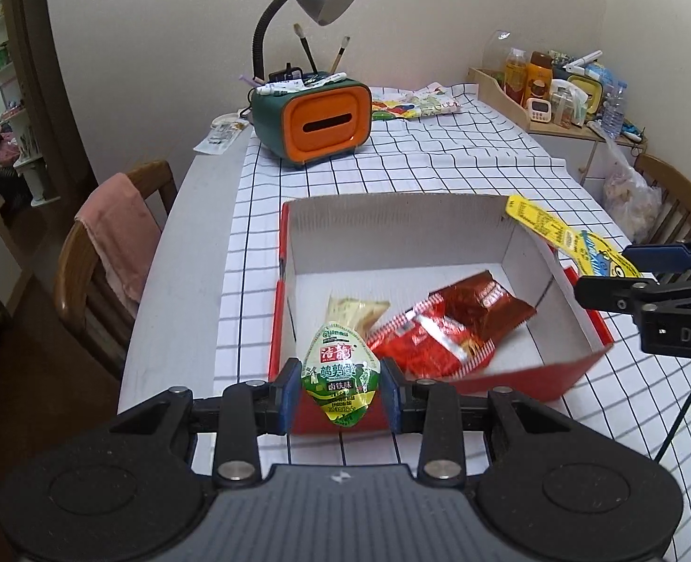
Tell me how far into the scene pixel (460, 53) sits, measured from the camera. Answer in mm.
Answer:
approximately 876 mm
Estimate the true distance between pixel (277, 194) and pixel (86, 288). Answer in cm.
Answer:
approximately 36.6 cm
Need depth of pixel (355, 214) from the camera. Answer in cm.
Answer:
approximately 38.3 cm
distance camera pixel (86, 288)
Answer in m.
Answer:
approximately 0.471 m
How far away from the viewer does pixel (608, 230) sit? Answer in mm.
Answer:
approximately 510 mm
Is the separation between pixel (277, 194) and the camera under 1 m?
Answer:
yes
